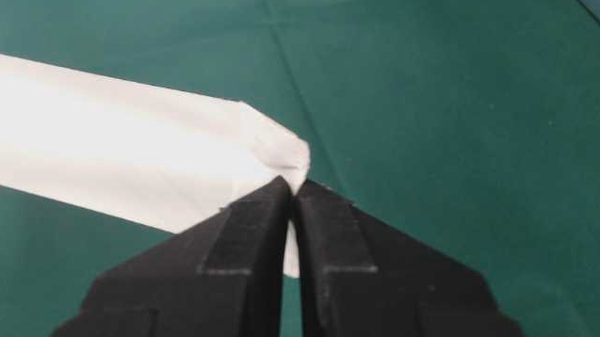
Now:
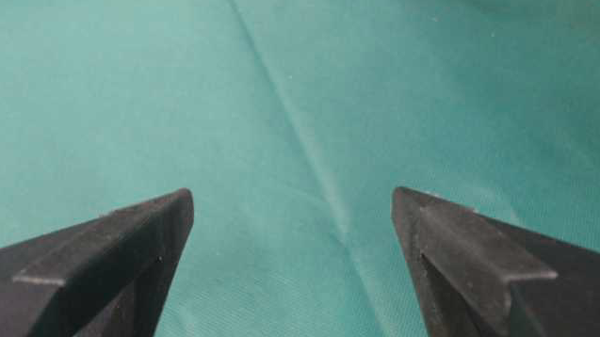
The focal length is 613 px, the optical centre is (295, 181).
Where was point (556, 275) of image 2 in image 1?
on the gripper
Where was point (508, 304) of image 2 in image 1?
on the gripper
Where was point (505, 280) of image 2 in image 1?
on the gripper
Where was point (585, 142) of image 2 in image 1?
out of view
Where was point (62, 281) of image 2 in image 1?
on the gripper
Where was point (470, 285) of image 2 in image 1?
on the gripper
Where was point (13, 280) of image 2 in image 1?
on the gripper
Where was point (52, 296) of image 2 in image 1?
on the gripper
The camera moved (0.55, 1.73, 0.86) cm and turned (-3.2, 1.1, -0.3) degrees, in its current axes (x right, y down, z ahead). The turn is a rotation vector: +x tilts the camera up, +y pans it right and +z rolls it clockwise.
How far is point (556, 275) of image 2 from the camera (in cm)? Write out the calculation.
Same point in image 1: it moves with the camera, so can't triangulate
Depth by eye ≈ 8.8 cm
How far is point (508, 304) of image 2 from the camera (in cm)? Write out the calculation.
Same point in image 1: it moves with the camera, so can't triangulate
Depth by eye ≈ 8.7 cm
